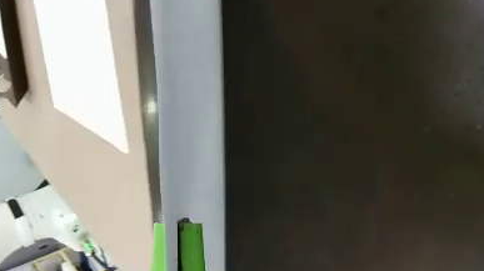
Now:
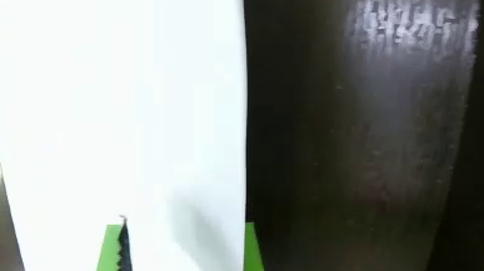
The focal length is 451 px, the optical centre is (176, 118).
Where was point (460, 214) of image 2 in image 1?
out of view
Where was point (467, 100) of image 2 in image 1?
out of view
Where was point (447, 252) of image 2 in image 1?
out of view
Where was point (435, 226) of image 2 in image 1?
out of view
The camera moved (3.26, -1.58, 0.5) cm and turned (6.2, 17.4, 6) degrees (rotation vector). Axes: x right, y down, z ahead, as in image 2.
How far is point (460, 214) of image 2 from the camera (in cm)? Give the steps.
Same point in image 1: out of view, so can't triangulate
Depth ~ 11.1 cm
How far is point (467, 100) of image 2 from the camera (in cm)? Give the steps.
Same point in image 1: out of view, so can't triangulate
Depth ~ 10.6 cm
